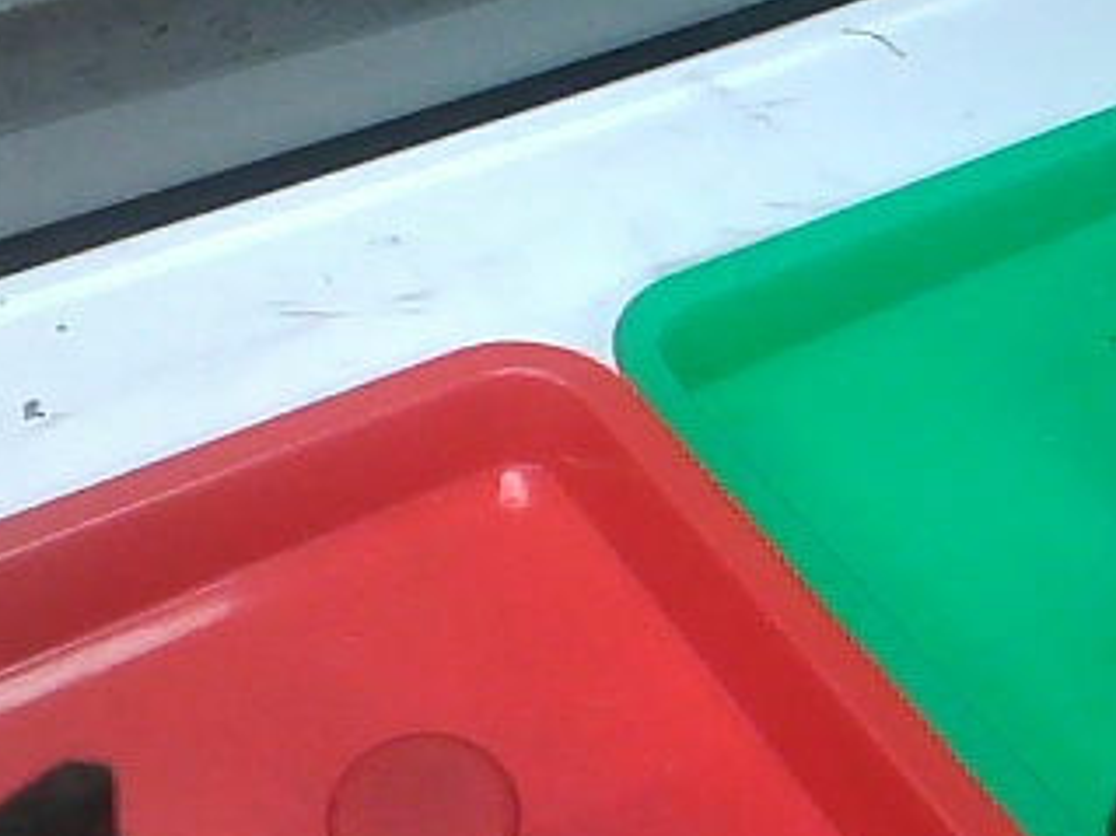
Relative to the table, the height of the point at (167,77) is 2 in.
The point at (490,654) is 0 in above the table.
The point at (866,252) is 1 in above the table.
